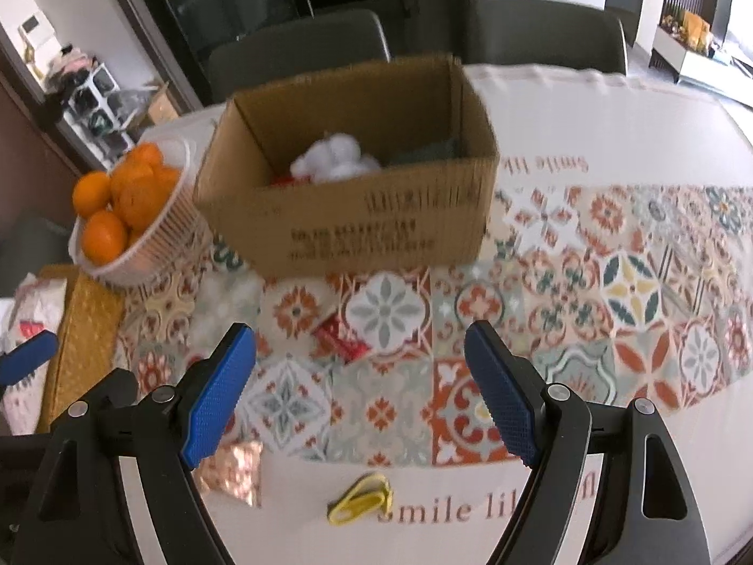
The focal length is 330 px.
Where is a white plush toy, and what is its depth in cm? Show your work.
Position in the image: (334, 158)
Edges: (290, 170), (360, 151)
Size in the image = √((360 − 290)² + (170 − 151)²) = 73 px
Actual size ≈ 7.4 cm
Depth = focal length × actual size ÷ size in the image = 330 × 7.4 ÷ 73 = 33.5 cm
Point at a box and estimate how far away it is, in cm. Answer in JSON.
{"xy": [408, 215], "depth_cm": 24.7}
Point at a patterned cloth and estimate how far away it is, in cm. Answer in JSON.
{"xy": [628, 293], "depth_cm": 26.0}
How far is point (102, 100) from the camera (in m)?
1.226
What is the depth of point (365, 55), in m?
0.534
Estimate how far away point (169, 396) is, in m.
0.071
